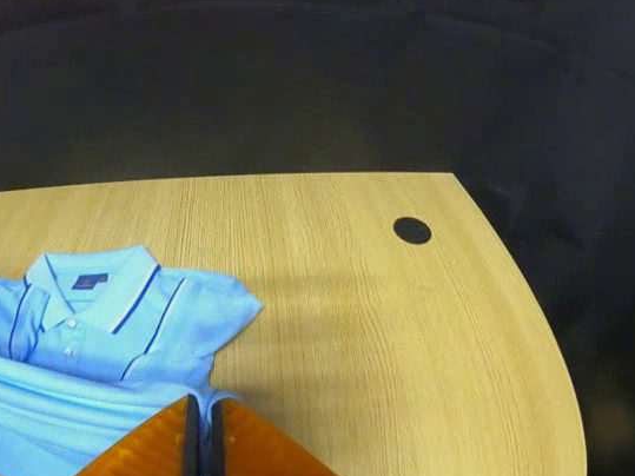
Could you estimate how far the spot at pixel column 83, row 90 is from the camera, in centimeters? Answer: 36.3 cm
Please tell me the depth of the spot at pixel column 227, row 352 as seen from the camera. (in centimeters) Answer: 32.5 cm
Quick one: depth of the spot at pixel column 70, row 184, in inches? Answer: 19.4 in
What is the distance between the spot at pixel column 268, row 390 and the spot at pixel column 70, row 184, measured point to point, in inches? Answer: 18.3 in
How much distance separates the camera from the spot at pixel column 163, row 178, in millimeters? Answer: 521 mm
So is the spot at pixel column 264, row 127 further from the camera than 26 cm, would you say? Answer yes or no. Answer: yes
